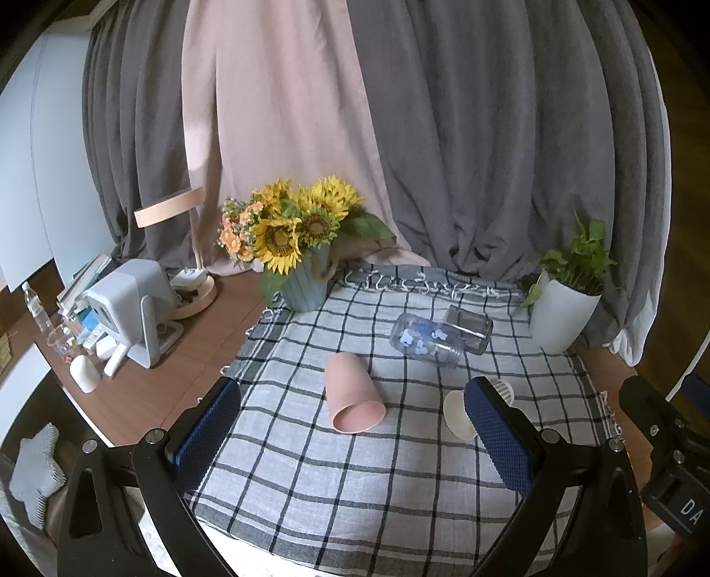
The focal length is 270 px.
Work out how far the spot at pixel <398, 255> is from the spot at pixel <242, 485>.
A: 0.60 m
B: 0.31 m
Answer: A
Work out how far the spot at pixel <488, 305> is from the spot at pixel <435, 271>.
A: 0.09 m
B: 0.15 m
C: 0.05 m
D: 0.26 m
Answer: B
Work out how far the spot at pixel <244, 405> is from the spot at pixel <247, 473>.
A: 0.06 m
B: 0.12 m
Answer: B
Of the spot at pixel <242, 485> and the spot at pixel <522, 324>, which has the smaller depth?
A: the spot at pixel <522, 324>
B: the spot at pixel <242, 485>
Answer: B
In this picture, how far from the camera is the spot at pixel <435, 271>?
A: 1.39 m
B: 0.29 m
C: 0.64 m
Answer: C
Where along the depth axis is the spot at pixel <244, 405>, counting from the camera?
A: 0.09 m
B: 0.19 m
C: 0.38 m
D: 0.04 m
Answer: C
